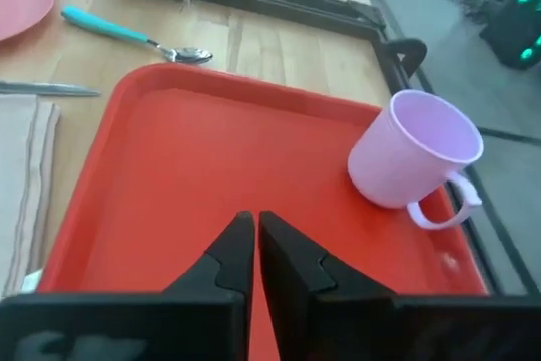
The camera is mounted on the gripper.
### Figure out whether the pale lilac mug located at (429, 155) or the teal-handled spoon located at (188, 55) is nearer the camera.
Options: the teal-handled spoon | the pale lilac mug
the pale lilac mug

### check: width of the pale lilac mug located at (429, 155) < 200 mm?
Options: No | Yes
Yes

